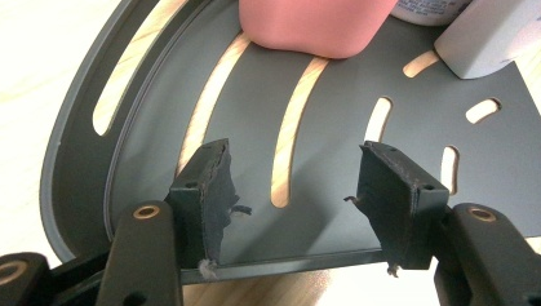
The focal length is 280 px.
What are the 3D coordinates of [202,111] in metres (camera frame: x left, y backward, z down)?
(0.032, -0.129, -0.019)

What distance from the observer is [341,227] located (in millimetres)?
119

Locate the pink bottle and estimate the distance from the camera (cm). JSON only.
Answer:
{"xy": [313, 23], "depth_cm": 12.4}

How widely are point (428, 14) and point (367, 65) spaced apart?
0.047 metres

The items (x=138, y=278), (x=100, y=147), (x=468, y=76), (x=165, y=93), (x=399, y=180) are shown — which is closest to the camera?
(x=138, y=278)

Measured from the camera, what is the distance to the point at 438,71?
157 millimetres

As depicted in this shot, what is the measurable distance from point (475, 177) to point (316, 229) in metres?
0.086

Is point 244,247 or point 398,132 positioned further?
point 398,132

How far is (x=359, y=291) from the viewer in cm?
11.2

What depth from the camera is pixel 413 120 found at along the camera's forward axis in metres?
0.143

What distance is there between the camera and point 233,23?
148mm

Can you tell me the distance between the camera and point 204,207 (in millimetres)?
70

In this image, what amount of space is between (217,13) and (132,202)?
0.104m

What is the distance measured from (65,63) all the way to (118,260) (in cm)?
12.0

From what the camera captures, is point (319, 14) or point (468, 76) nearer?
point (319, 14)

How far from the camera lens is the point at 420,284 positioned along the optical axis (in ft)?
0.376

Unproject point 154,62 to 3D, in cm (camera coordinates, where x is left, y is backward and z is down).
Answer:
(5.4, -12.9, -4.2)

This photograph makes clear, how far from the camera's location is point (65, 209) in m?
0.076
